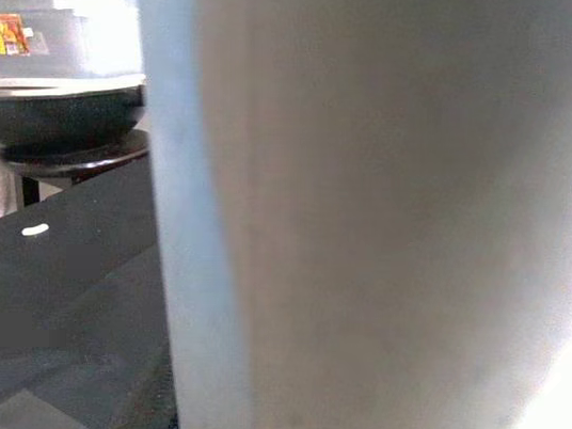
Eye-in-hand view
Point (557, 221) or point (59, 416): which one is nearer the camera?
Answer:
Point (557, 221).
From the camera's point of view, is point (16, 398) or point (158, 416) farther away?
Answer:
Point (16, 398).
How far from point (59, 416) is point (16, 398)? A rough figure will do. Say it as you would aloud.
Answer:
Three centimetres.
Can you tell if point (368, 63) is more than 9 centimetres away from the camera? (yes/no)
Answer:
No.
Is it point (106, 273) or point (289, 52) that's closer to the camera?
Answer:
Point (289, 52).
